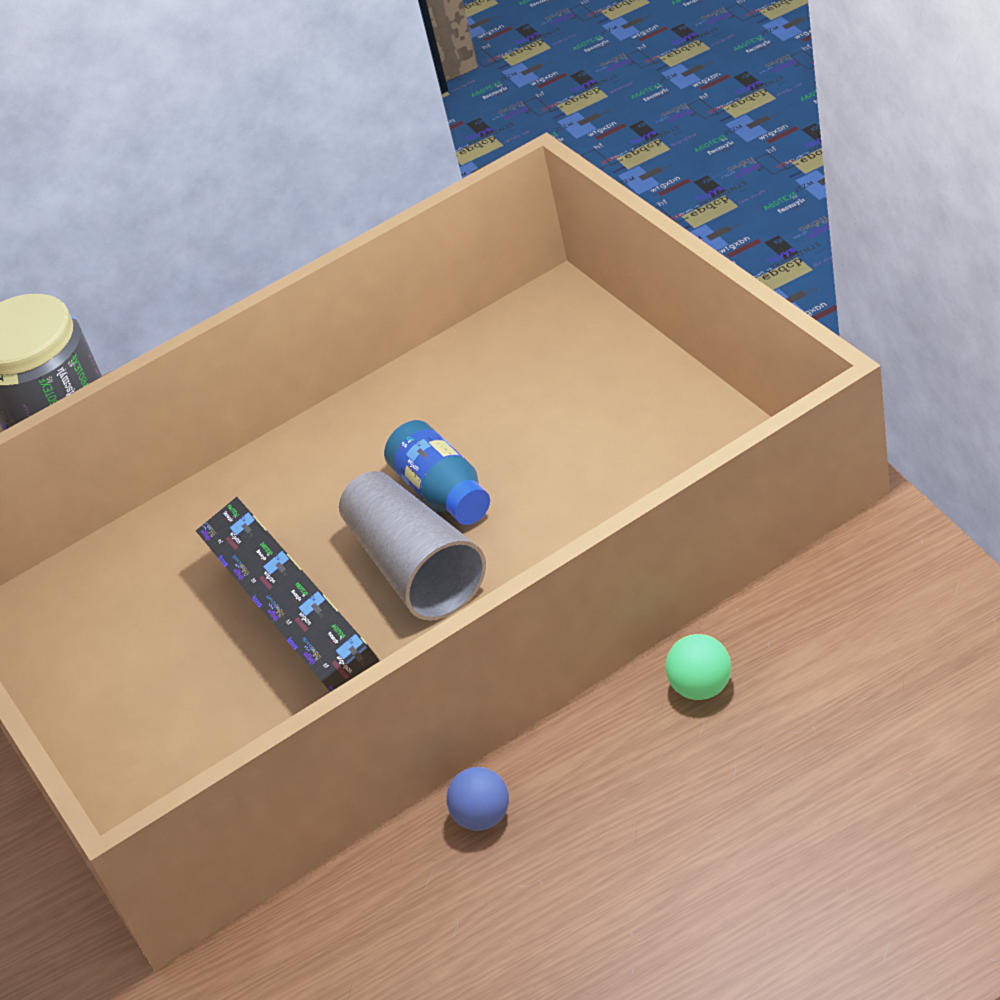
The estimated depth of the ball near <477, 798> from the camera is 1.2 m.
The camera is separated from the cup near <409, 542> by 1.4 m.
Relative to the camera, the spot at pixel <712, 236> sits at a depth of 2.6 m.
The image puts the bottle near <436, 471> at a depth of 1.4 m.
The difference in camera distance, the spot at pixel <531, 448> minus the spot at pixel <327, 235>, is -0.6 m.
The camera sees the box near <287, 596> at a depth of 1.4 m.
